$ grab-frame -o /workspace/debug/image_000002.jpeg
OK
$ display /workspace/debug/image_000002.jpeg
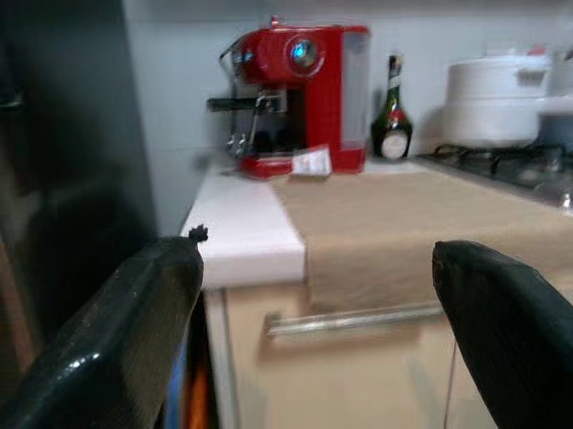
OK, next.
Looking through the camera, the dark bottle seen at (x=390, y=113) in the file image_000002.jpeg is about 32.8 in away.
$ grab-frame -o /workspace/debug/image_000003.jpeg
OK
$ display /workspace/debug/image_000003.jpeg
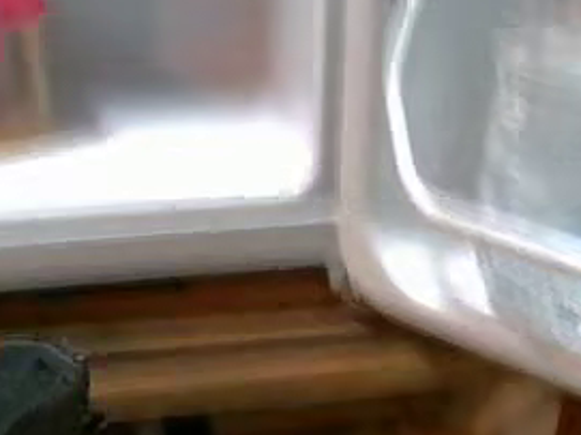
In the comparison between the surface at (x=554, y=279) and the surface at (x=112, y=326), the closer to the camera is the surface at (x=554, y=279).
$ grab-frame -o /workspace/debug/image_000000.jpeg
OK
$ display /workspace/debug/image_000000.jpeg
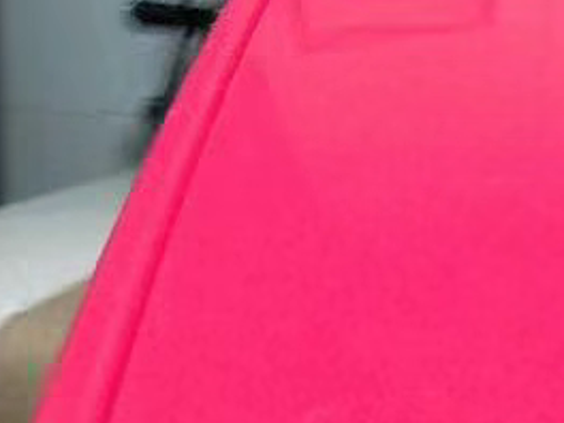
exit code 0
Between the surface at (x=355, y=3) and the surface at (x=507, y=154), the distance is 1.2 in.
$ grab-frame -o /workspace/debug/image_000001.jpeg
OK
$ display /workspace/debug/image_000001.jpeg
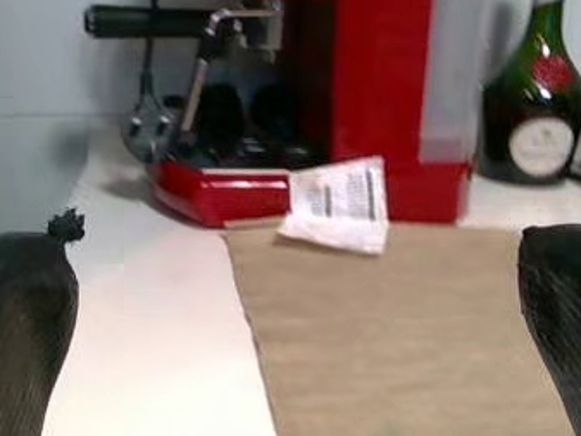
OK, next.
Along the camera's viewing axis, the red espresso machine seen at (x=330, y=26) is 20.0 in out.
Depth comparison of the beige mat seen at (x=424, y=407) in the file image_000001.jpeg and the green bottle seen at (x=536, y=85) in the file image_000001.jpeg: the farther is the green bottle.
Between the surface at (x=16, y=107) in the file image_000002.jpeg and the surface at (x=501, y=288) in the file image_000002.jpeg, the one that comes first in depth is the surface at (x=501, y=288) in the file image_000002.jpeg.
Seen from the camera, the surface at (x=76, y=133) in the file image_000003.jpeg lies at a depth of 17.3 in.
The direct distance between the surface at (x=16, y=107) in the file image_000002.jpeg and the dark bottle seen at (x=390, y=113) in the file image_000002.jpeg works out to 27.9 in.
